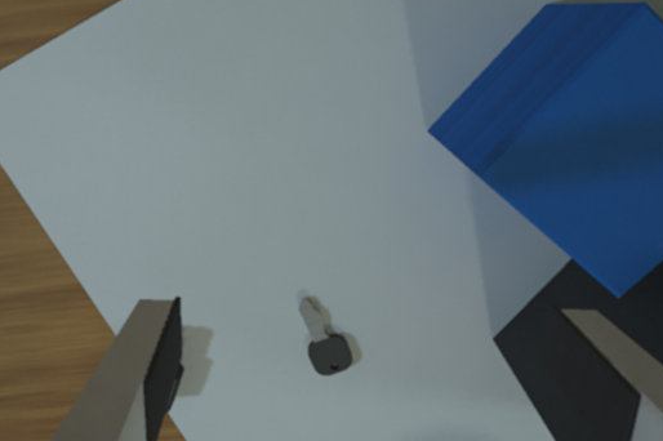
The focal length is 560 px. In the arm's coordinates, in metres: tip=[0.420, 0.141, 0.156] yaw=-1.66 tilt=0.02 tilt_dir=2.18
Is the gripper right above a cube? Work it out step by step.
Cube: at (582, 134)
Spot straight below the gripper: (325, 168)
Gap right in the image ≈ 0.068 m
Gap up in the image ≈ 0.029 m
Image right, in the arm's axes = (cos(yaw), sin(yaw)) = (cos(-1.66), sin(-1.66)) = (-0.089, -0.996)
Image up, in the arm's axes = (-sin(yaw), cos(yaw)) = (0.996, -0.089)
Move = gap right × image right + gap up × image up = 0.068 × (-0.089, -0.996) + 0.029 × (0.996, -0.089) = (0.023, -0.070) m
Goal = tip + move = (0.420, 0.141) + (0.023, -0.070) = (0.443, 0.071) m
Length of the move = √(0.023² + (-0.070)²) = 0.074 m
Lined up (within 0.02 m)? 0.074 ≥ 0.02, so no
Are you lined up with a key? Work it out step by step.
Key: at (324, 343)
Spot straight below the gripper: (325, 168)
Gap right in the image ≈ 0.003 m
Gap up in the image ≈ -0.080 m
Image right, in the arm's axes = (cos(yaw), sin(yaw)) = (cos(-1.66), sin(-1.66)) = (-0.089, -0.996)
Image up, in the arm's axes = (-sin(yaw), cos(yaw)) = (0.996, -0.089)
Move = gap right × image right + gap up × image up = 0.003 × (-0.089, -0.996) + (-0.080) × (0.996, -0.089) = (-0.080, 0.004) m
Goal = tip + move = (0.420, 0.141) + (-0.080, 0.004) = (0.340, 0.145) m
Length of the move = √((-0.080)² + 0.004²) = 0.080 m
Lined up (within 0.02 m)? 0.080 ≥ 0.02, so no
